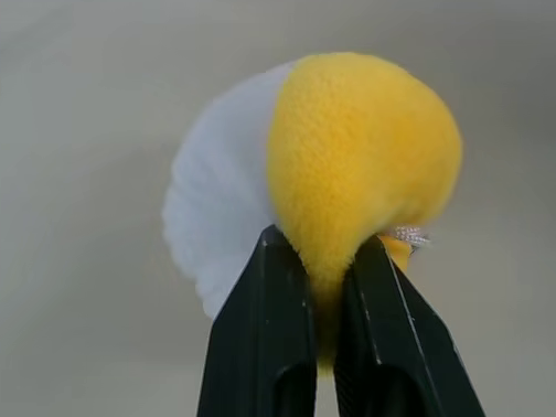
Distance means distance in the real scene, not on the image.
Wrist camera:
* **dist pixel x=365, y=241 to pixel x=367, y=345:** 0.018 m
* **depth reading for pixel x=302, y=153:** 0.074 m
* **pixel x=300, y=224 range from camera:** 0.071 m
